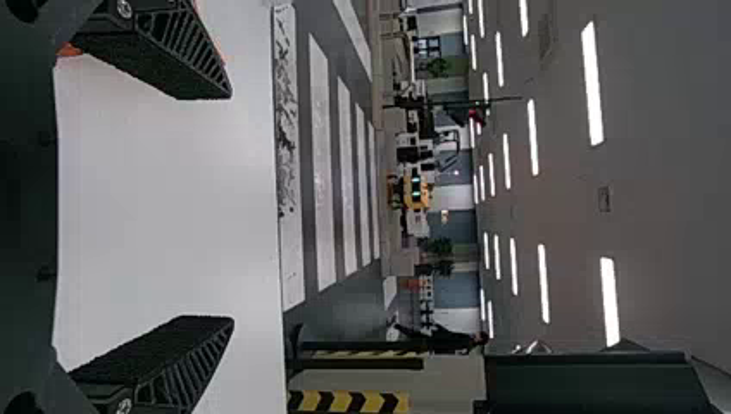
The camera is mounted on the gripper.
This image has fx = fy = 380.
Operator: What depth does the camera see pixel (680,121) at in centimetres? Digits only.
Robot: 256
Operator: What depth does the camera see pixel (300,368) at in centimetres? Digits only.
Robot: 222
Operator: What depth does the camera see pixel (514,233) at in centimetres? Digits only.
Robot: 793
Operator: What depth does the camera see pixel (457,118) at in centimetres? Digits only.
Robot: 645
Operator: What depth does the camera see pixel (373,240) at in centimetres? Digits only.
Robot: 576
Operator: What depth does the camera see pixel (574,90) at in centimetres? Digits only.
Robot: 445
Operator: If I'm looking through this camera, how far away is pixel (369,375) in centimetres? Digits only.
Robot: 243
